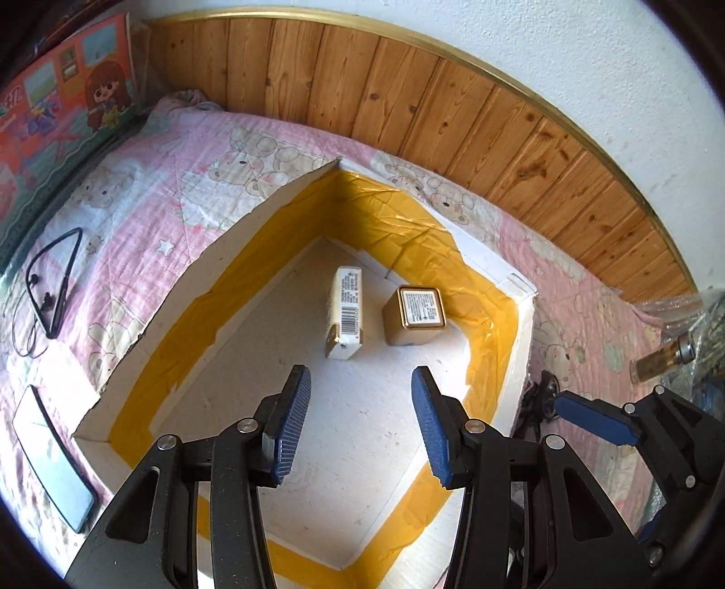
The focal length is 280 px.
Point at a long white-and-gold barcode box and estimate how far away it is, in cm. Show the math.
Pixel: (345, 313)
Edge pixels: (327, 311), (362, 314)
Size in the image = √((362 - 327)² + (314 - 311)²) = 35 px
Actual size ≈ 3.0 cm
Depth = focal length × actual size / size in the image = 280 × 3.0 / 35 = 24.0 cm
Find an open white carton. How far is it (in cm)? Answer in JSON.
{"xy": [218, 254], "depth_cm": 17.1}
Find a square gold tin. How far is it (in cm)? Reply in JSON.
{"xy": [415, 317], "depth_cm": 25.4}
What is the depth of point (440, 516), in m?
0.144
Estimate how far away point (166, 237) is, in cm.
28.0
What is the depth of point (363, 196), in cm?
25.1
